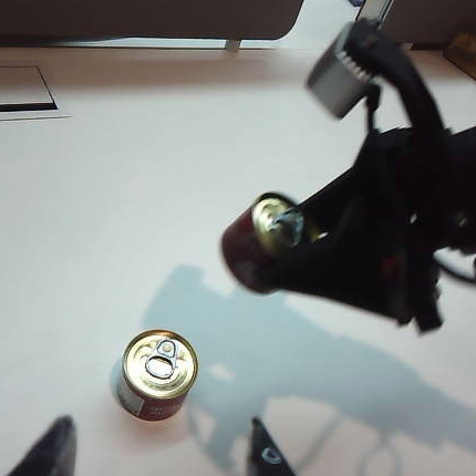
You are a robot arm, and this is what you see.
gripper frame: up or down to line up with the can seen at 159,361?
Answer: Go down.
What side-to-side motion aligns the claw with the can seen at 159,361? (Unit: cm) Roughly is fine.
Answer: Should be 3 cm left.
